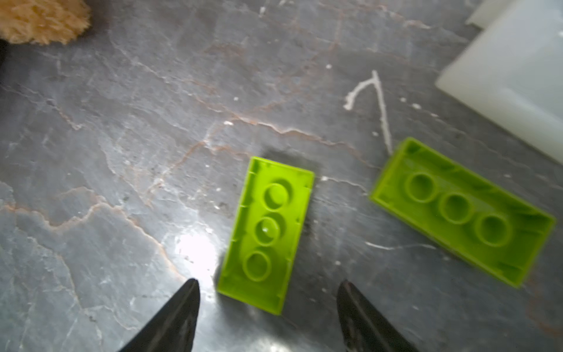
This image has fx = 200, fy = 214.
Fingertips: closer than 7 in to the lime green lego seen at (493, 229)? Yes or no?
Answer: Yes
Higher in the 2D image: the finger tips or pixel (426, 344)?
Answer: The finger tips
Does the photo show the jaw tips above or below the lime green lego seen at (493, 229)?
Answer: Below
